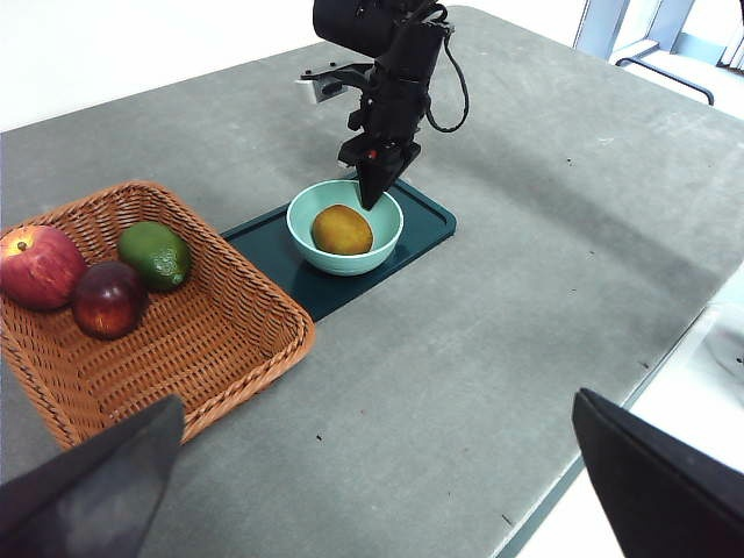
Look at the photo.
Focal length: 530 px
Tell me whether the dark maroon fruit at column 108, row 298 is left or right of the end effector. The answer is left.
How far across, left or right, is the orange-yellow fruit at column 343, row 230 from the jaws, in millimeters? 40 millimeters left or so.
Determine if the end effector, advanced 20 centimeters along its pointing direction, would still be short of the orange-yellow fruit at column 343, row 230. yes
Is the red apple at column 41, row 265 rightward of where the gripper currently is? no
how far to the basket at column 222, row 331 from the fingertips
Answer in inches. Around 16 inches, I'd say.
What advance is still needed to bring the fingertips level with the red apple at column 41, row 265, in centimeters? 32 centimeters.
